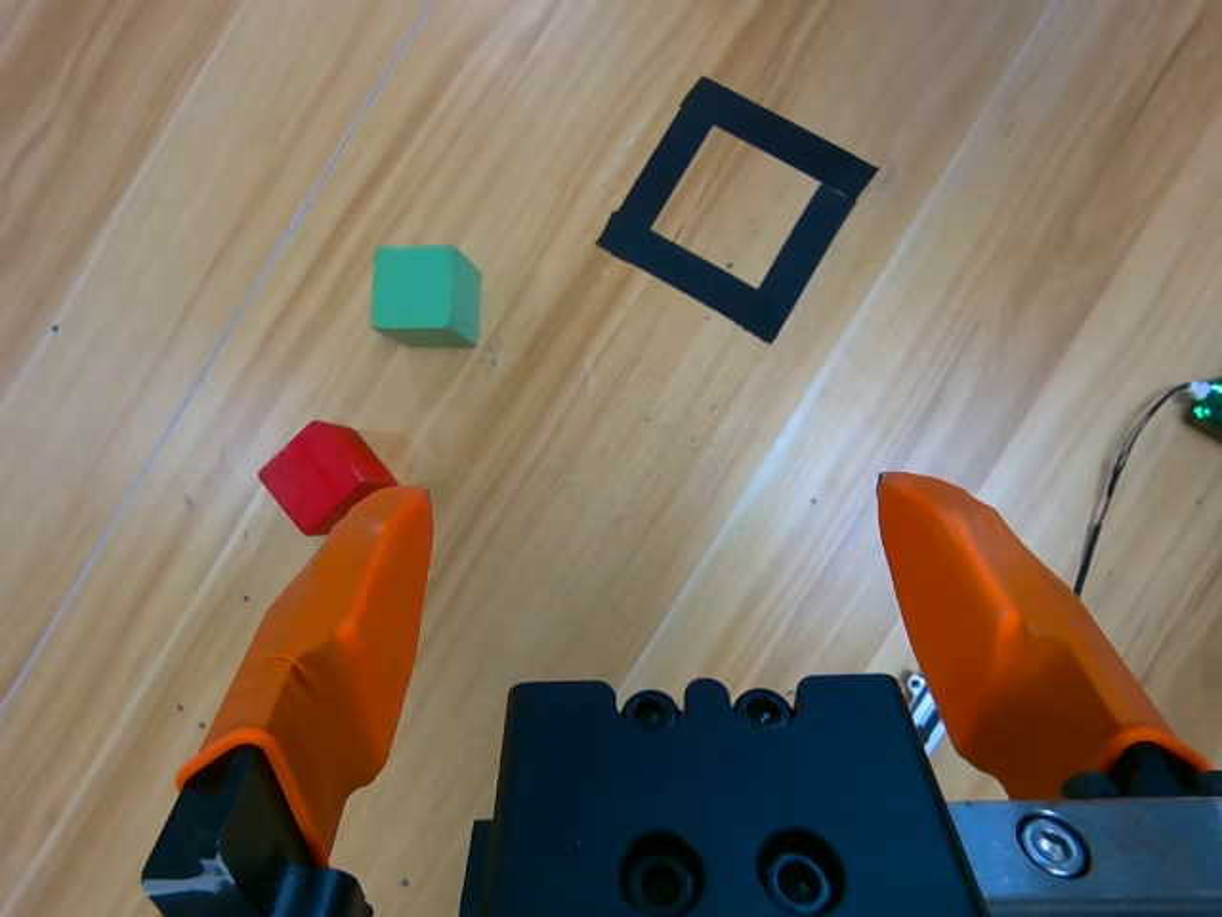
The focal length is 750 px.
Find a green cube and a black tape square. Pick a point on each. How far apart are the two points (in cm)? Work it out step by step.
Green cube: pixel (424, 291), depth ≈ 35.4 cm
Black tape square: pixel (737, 205), depth ≈ 37.6 cm
Gap across the image ≈ 15.9 cm
Depth gap = 37.6 − 35.4 = 2.2 cm
Total distance = √(gap across the image² + depth gap²) = √(15.9² + 2.2²) = 16.1 cm
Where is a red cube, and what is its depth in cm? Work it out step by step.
Position in the image: (323, 472)
Opposite edges: (283, 511), (366, 443)
Span in the image = √((366 − 283)² + (511 − 443)²) = 107 px
True span ≈ 5.2 cm
Distance = focal length × true span ÷ span in the image = 750 × 5.2 ÷ 107 = 36.4 cm
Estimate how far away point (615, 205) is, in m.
0.385
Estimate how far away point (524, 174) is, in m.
0.394
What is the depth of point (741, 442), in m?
0.367
